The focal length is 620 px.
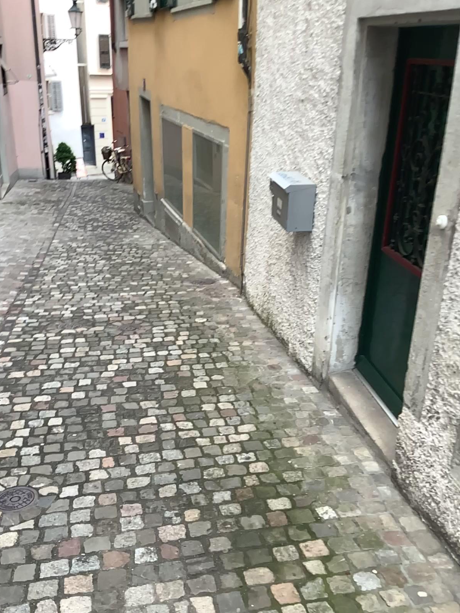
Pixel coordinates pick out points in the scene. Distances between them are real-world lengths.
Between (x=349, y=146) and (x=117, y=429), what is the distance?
1.92 metres

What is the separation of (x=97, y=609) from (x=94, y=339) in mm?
2670

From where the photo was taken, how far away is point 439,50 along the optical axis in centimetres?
265

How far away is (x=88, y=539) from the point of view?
7.75 ft

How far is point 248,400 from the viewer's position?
3586 mm

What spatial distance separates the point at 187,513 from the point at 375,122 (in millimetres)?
2059

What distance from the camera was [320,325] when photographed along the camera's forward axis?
3.71 metres

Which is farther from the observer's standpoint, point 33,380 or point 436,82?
point 33,380

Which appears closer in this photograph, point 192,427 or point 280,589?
point 280,589

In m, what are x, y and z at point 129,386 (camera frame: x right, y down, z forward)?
(-0.62, 0.49, 3.79)

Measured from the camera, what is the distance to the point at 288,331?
14.6ft

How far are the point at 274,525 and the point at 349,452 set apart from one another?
0.70 metres

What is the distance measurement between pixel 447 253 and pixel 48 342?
3112 millimetres

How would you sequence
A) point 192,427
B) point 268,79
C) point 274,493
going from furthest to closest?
point 268,79 > point 192,427 > point 274,493

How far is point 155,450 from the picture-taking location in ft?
9.97

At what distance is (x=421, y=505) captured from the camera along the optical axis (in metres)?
2.49

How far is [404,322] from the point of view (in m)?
3.03

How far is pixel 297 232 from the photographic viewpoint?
12.3 ft

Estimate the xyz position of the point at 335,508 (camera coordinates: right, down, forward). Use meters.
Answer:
(0.44, 0.84, 2.56)

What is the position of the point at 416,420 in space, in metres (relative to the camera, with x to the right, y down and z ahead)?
(0.75, 0.46, 2.49)

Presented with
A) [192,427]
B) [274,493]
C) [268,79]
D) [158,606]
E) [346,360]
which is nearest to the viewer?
[158,606]

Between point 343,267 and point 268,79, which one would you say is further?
point 268,79

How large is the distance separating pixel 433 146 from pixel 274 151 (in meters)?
1.85
